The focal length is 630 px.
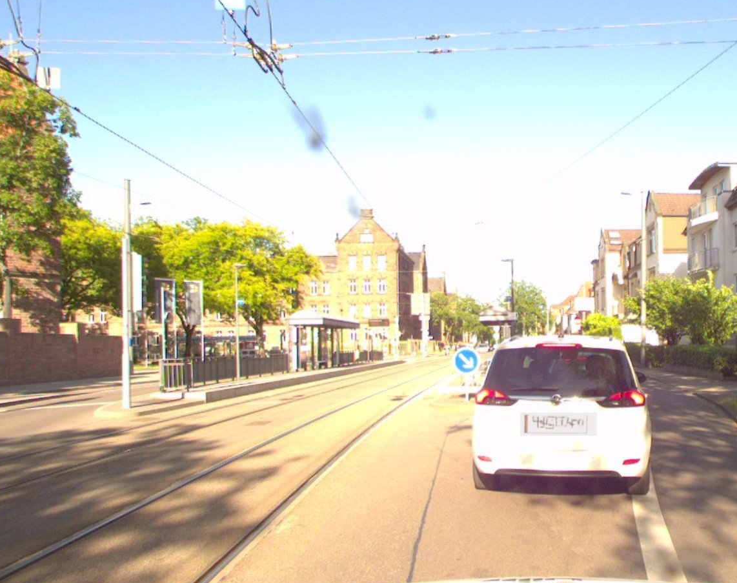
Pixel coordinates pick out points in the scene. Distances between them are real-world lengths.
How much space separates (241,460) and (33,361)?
24.7 metres

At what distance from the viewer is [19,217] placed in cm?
3661

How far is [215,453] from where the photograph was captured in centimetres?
980

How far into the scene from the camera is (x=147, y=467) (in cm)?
902

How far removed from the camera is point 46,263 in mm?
44287

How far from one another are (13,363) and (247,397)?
515 inches

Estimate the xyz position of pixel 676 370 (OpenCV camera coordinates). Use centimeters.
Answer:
(1416, 354, 2616)

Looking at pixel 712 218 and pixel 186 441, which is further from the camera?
pixel 712 218

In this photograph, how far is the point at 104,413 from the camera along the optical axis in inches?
617

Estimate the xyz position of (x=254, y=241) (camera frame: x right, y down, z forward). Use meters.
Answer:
(-9.32, -4.31, 61.64)

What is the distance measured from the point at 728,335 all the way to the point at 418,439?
2742 cm

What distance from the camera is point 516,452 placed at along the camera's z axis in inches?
222

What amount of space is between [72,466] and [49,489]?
1.82 metres

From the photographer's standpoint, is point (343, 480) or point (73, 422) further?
point (73, 422)

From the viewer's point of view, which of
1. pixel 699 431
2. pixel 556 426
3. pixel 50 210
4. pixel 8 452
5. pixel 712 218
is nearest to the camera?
pixel 556 426

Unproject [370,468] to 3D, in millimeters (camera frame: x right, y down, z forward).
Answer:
(90, 2181, 7886)

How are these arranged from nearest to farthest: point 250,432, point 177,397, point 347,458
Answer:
1. point 347,458
2. point 250,432
3. point 177,397

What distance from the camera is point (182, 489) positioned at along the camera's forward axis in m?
7.44

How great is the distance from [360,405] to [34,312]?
108 feet

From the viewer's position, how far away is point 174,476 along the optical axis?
325 inches

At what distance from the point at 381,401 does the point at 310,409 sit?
7.70 ft

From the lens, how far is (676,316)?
1099 inches

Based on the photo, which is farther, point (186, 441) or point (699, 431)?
point (186, 441)
